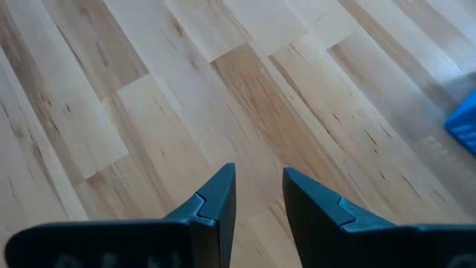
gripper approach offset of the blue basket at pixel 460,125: 71 millimeters
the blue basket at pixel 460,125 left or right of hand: right
